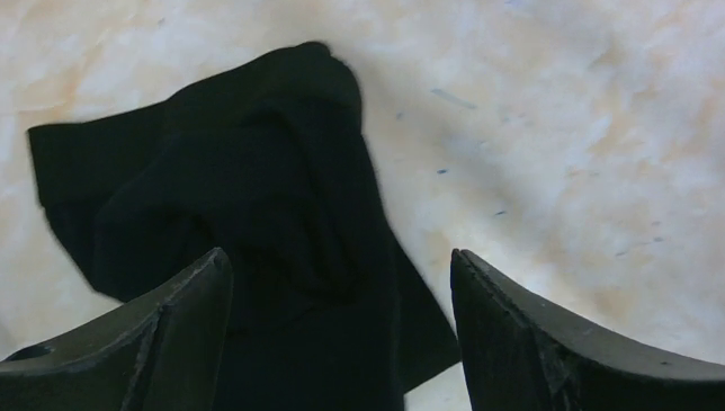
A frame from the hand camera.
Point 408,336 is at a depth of 0.222 m.
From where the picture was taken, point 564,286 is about 0.233 m away.
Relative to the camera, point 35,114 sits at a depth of 0.236 m.
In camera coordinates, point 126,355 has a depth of 0.076 m.
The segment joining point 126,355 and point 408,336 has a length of 0.160 m.
